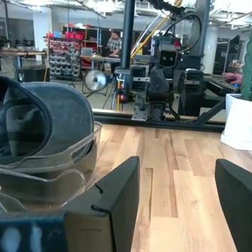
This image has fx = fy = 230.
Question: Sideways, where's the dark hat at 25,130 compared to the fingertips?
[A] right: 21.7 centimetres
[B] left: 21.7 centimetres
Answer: [B]

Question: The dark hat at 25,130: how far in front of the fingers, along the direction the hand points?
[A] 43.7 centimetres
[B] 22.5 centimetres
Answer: [B]

